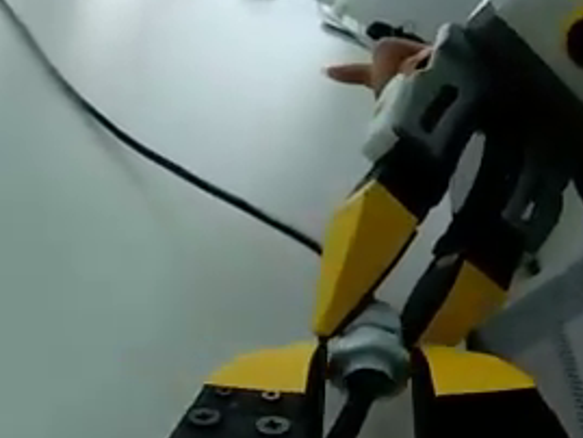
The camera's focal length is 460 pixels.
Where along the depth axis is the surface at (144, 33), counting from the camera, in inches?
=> 20.4 in.
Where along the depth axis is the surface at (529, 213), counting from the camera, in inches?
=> 6.4 in.
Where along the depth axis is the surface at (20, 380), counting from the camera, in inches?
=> 6.0 in.
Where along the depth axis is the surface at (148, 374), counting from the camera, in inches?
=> 7.5 in.
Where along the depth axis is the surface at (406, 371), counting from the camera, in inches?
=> 4.7 in.
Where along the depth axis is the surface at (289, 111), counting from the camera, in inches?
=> 20.9 in.
